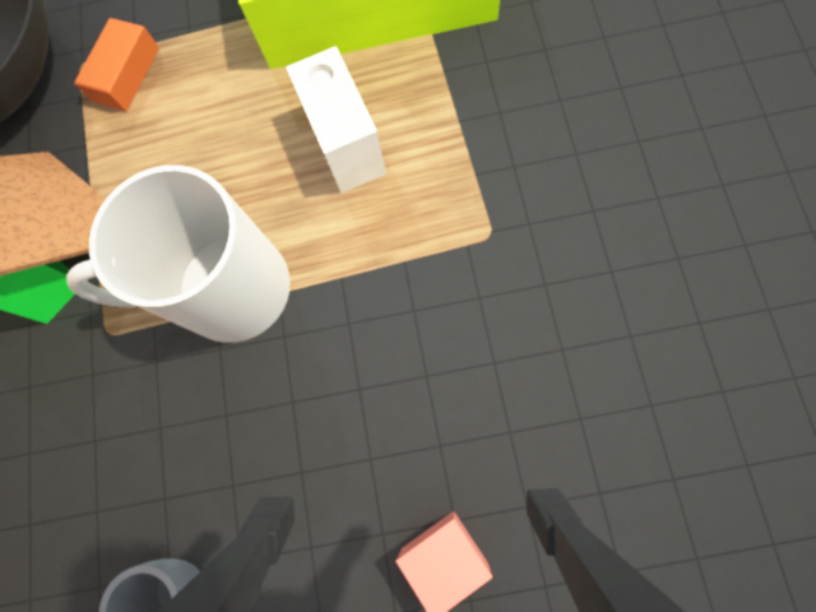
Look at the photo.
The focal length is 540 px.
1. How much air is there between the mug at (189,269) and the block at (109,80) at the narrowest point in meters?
0.14
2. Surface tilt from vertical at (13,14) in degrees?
53
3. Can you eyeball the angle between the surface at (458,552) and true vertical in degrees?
90
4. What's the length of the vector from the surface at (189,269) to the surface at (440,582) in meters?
0.27
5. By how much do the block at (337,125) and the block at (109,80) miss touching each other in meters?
0.15
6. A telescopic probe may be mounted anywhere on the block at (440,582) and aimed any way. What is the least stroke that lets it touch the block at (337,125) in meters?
0.24
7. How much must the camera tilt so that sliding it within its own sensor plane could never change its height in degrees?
15
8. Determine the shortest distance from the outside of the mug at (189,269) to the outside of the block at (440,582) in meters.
0.17
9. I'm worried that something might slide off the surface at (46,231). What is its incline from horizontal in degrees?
48
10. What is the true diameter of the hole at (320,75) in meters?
0.02
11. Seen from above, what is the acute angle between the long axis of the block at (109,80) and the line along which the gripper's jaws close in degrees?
69
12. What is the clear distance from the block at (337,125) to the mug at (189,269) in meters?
0.06
